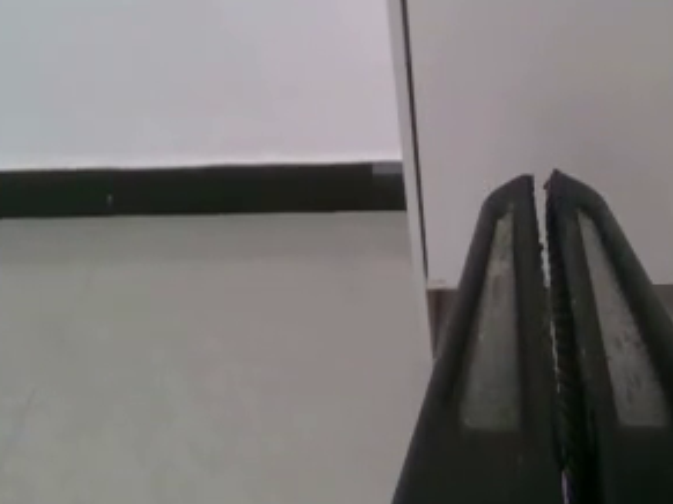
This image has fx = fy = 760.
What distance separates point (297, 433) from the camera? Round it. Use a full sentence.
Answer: Point (297, 433) lies at roughly 64 cm from the camera.
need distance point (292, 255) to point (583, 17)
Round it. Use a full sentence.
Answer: A straight line from point (292, 255) to point (583, 17) would be 42 cm long.
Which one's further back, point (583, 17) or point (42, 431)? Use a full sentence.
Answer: Depth comparison of point (583, 17) and point (42, 431): the farther is point (42, 431).
